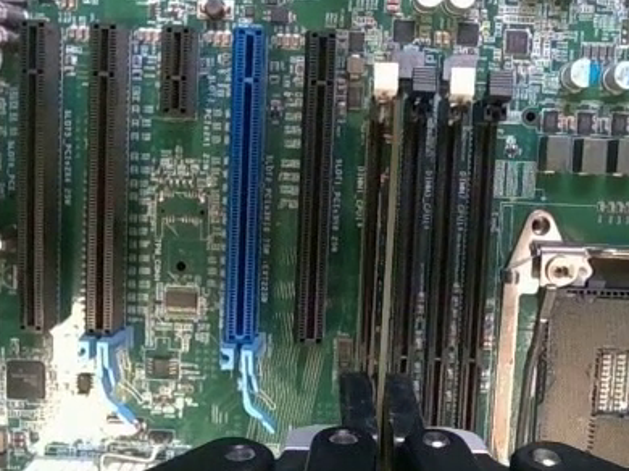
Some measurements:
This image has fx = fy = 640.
Question: Is the spot at pixel [376, 65] more than 0.07 m from where the picture was taken?
Answer: Yes.

Question: Work out how far the spot at pixel [41, 160] is from the camera's viewpoint. In m, please.
Answer: 0.180 m.

Question: Estimate the distance between the camera and the spot at pixel [616, 362]. In m, please.
Answer: 0.191 m.

Question: From the camera, how far is the spot at pixel [558, 323] in m?
Answer: 0.190 m.

Question: the depth at the spot at pixel [279, 313] in m?
Answer: 0.192 m.

Question: Does the spot at pixel [31, 249] lie beyond 0.28 m of the camera?
Answer: No.

Question: Depth to the spot at pixel [65, 118], please. In m, please.
Answer: 0.185 m.

